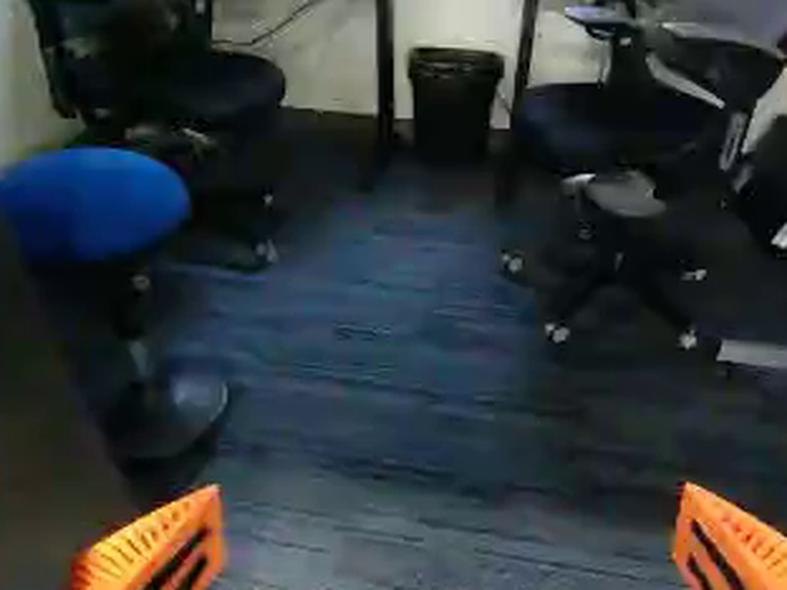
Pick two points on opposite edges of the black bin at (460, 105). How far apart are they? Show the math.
Real size ≈ 32.4 cm
Edges: (412, 105), (493, 105)
Size in pixels = 493 − 412 = 81 px
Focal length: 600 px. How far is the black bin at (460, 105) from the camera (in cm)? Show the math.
Distance = focal length × real size / size in pixels = 600 × 32.4 / 81 = 240.0 cm
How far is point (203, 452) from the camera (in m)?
1.291
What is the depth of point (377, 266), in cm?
189.6
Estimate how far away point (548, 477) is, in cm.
127.6
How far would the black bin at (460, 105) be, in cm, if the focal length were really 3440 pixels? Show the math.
Distance = focal length × real size / size in pixels = 3440 × 32.4 / 81 = 1376.0 cm
